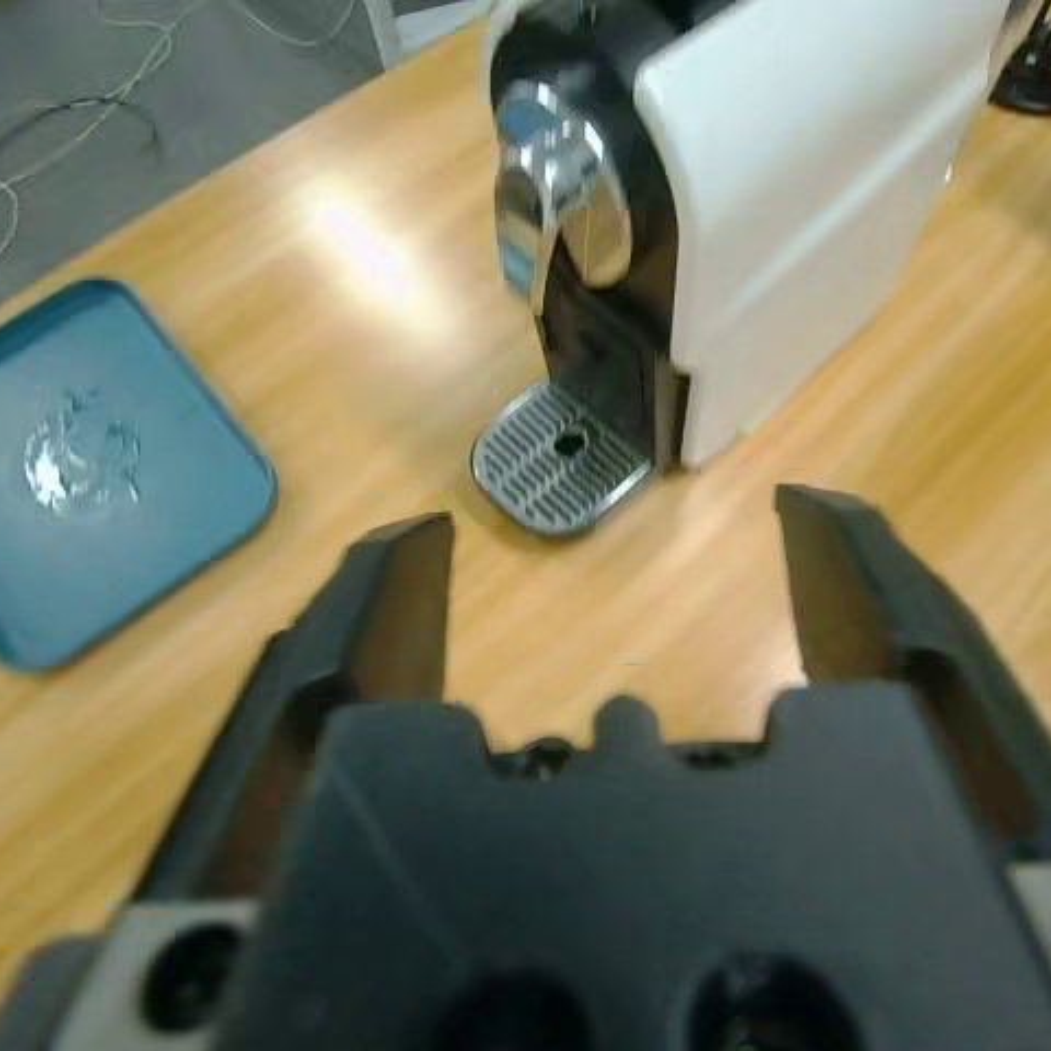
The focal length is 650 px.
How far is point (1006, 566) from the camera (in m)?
0.35
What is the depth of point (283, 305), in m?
0.42
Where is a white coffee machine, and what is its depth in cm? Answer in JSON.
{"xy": [723, 165], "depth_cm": 19.3}
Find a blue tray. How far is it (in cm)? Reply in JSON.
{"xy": [77, 469], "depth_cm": 37.9}
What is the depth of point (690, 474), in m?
0.37
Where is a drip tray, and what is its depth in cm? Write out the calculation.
Position in the image: (548, 460)
Edge pixels: (495, 420), (607, 509)
Span in the image = sqrt((607 - 495)^2 + (509 - 420)^2) = 143 px
True span: about 8.1 cm
Distance from the camera = focal length * true span / span in the image = 650 * 8.1 / 143 = 36.8 cm
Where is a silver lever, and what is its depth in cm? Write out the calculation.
Position in the image: (559, 187)
Edge pixels: (496, 203), (620, 185)
Span in the image = sqrt((620 - 496)^2 + (203 - 185)^2) = 125 px
True span: about 4.3 cm
Distance from the camera = focal length * true span / span in the image = 650 * 4.3 / 125 = 22.4 cm
